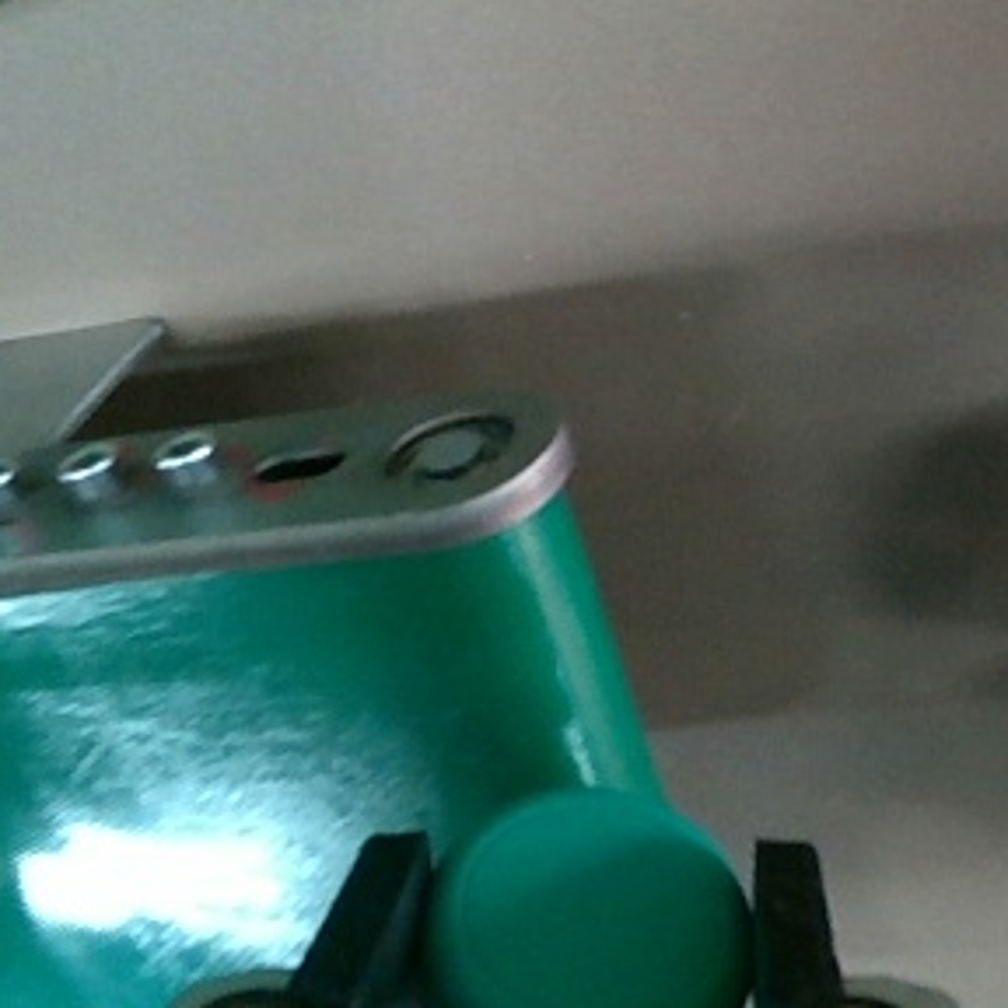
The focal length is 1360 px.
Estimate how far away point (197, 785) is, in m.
0.182
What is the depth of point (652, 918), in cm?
14.1
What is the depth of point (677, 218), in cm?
20.4
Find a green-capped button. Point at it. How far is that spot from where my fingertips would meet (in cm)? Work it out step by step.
Where the fingertips would meet: pixel (598, 922), depth ≈ 16.4 cm
Green-capped button: pixel (589, 915), depth ≈ 14.2 cm
Ahead = object depth − fingertip depth = 14.2 − 16.4 = -2.2 cm
Right of the fingertips ≈ 0.1 cm
Down from the fingertips ≈ -0.9 cm
Total distance = √(ahead² + right² + down²) = √((-2.2)² + 0.1² + (-0.9)²) = 2.4 cm
